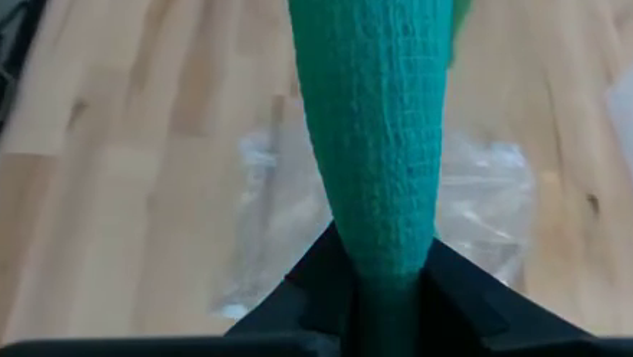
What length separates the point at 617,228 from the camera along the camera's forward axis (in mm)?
389

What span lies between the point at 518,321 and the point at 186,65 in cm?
42.1

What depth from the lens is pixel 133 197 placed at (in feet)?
1.281

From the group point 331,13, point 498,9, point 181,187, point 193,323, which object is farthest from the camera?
point 498,9

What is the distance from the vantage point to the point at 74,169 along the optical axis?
0.398 meters

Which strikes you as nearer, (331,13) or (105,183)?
(331,13)

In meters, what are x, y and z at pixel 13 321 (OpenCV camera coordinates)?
(-0.224, 0.106, 0.356)

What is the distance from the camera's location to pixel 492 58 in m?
0.447

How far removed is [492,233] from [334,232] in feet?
1.056

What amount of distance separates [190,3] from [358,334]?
1.467 feet

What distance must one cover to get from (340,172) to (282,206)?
317 mm

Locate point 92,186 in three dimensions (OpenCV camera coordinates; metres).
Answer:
(-0.185, 0.006, 0.393)

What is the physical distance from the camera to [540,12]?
46.8 centimetres

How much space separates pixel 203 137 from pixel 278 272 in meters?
0.135

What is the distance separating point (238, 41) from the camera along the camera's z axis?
44.7 centimetres

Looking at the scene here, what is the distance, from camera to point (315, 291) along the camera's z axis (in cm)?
7.2

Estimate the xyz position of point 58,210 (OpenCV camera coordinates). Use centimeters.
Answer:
(-20.9, 2.6, 38.5)

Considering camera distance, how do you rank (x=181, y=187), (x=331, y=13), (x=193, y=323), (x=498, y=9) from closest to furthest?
(x=331, y=13) → (x=193, y=323) → (x=181, y=187) → (x=498, y=9)

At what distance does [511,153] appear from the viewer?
0.412m

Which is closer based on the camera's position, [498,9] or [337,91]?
[337,91]

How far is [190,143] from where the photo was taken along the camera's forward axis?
1.340 ft

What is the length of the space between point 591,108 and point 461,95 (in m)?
0.127
